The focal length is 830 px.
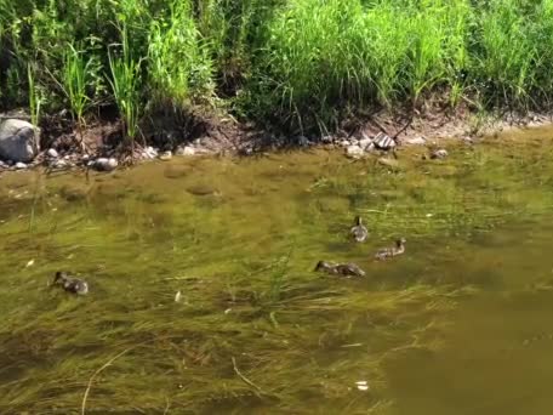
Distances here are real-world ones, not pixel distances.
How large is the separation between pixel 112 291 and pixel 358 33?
3.92m

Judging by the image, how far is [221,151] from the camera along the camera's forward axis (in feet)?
25.6

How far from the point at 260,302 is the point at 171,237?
1315 millimetres

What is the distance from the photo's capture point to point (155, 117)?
7.81 m

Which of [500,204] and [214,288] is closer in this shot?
[214,288]

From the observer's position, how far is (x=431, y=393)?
3.99 metres

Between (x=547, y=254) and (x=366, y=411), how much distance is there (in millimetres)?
2128

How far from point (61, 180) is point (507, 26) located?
4789 millimetres

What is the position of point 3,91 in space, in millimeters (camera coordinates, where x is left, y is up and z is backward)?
(2523, 1070, -7754)

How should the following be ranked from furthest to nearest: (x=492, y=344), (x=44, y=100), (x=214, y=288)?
(x=44, y=100) → (x=214, y=288) → (x=492, y=344)

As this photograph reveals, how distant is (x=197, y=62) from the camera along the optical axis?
7.84 meters

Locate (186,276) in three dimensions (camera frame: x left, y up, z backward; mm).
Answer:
(578, -439, -5336)

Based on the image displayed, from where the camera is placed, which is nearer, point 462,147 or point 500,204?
point 500,204

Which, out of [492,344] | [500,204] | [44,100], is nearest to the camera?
[492,344]

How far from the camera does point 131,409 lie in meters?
4.00

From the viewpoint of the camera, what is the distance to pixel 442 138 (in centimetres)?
801

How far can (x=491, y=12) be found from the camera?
8.78 metres

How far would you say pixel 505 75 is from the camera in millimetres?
8375

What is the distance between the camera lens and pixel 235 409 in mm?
3948

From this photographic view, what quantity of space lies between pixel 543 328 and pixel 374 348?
96 centimetres

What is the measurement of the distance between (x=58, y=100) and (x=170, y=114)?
1.03m

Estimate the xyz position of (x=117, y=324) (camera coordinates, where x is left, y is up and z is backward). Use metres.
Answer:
(0.91, -0.67, -4.75)
